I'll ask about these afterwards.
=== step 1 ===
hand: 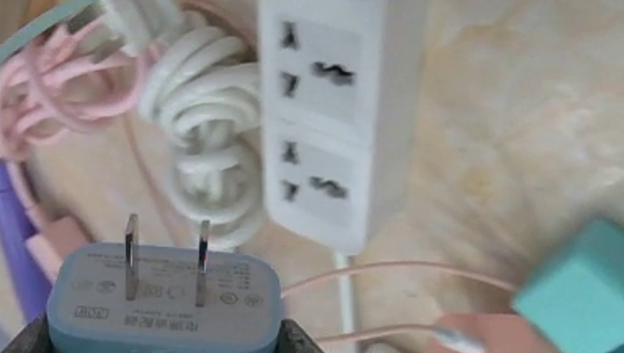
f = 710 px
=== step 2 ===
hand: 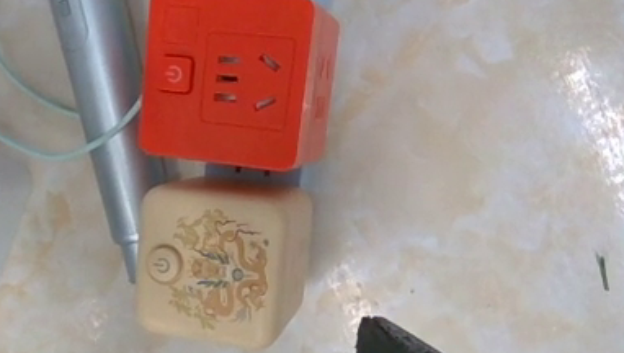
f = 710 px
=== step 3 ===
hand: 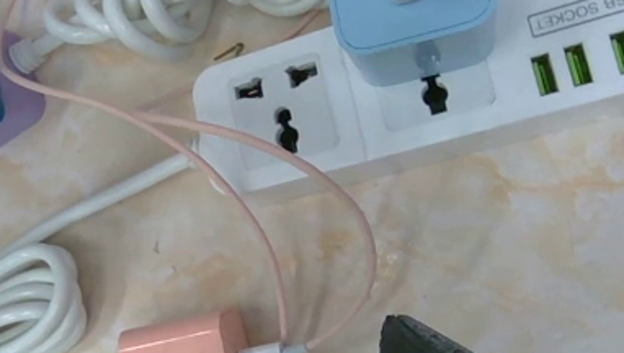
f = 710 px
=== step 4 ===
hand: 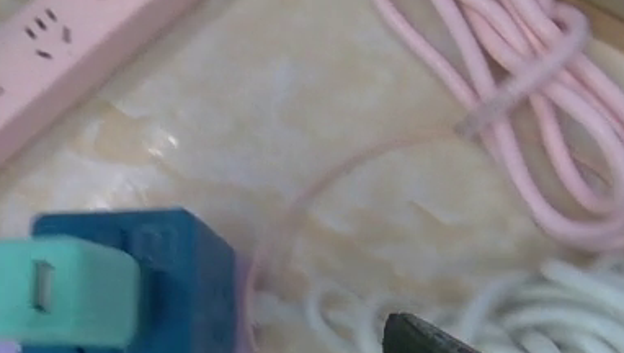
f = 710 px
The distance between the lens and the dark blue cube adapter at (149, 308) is 21.0cm.
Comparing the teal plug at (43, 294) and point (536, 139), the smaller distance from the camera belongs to the teal plug at (43, 294).
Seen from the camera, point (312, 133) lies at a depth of 31.6cm.
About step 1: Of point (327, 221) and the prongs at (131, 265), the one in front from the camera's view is the prongs at (131, 265).
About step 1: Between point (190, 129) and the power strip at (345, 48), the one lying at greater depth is point (190, 129).
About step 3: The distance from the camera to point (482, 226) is 25.9cm.
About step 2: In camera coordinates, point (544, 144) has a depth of 31.7cm.
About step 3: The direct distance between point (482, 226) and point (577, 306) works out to 4.0cm.
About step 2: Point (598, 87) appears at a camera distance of 31.2cm.
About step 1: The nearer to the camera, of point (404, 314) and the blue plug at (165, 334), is the blue plug at (165, 334).
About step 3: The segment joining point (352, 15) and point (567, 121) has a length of 8.7cm.
